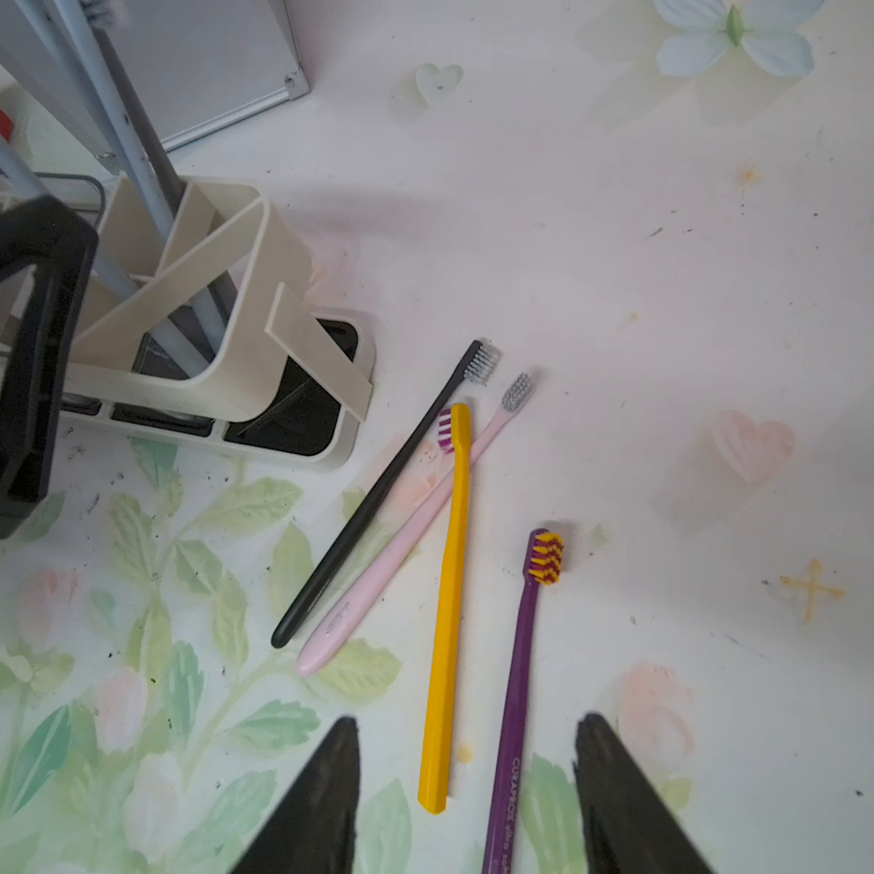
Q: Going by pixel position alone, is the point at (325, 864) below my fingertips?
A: Yes.
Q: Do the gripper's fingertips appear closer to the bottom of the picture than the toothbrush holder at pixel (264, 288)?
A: Yes.
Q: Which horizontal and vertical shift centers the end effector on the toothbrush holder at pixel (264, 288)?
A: 7.9 centimeters to the left and 5.8 centimeters up in the gripper's frame.
